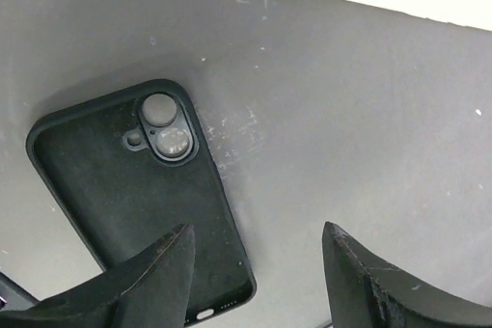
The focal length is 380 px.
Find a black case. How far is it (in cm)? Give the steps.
Pixel: (120, 196)
Edges: (79, 234), (220, 181)
Apparent size = √((220 - 79)² + (234 - 181)²) = 151 px
Real size ≈ 7.9 cm
Distance = focal length × real size / apparent size = 380 × 7.9 / 151 = 19.9 cm
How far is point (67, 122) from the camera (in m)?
0.167
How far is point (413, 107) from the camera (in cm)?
22.1
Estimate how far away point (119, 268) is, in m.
0.093
